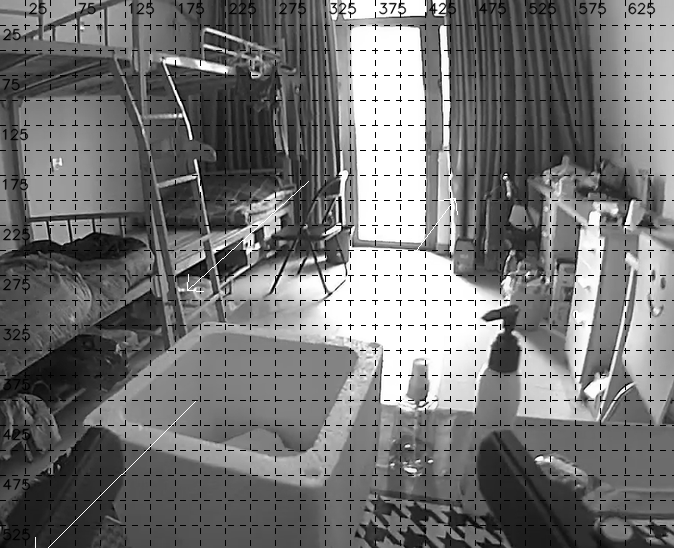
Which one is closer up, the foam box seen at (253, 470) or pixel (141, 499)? The foam box seen at (253, 470)
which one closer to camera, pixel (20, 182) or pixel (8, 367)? Pixel (8, 367)
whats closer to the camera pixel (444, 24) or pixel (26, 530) Pixel (26, 530)
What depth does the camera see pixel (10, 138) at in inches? 82.3 in
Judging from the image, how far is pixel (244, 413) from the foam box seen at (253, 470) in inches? 7.4 in
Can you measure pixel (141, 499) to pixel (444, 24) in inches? 157.8 in
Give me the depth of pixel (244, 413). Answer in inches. 16.4 in
